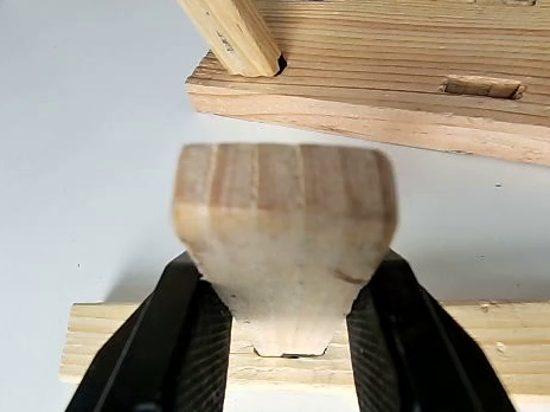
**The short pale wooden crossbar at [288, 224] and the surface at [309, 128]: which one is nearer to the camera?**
short pale wooden crossbar at [288, 224]

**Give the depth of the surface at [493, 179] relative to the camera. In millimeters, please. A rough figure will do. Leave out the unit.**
185

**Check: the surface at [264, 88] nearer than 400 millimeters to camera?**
Yes.

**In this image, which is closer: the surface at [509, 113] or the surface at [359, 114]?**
surface at [509, 113]

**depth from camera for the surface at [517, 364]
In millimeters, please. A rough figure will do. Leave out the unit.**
125

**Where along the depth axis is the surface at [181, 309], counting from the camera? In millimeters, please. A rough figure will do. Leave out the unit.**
63

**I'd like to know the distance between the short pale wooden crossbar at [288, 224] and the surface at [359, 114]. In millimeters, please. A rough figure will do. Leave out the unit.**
170

